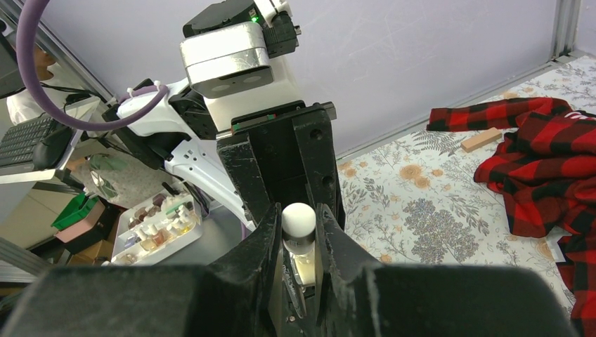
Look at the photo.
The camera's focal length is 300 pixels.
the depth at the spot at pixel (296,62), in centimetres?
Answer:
69.9 centimetres
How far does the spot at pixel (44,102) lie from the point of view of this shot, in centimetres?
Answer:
18.6 centimetres
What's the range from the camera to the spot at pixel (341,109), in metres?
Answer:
0.794 metres
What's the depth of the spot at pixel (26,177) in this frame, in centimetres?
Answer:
63.7 centimetres
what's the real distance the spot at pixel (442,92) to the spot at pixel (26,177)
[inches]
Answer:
39.3 inches
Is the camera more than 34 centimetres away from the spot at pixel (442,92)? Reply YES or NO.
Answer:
YES
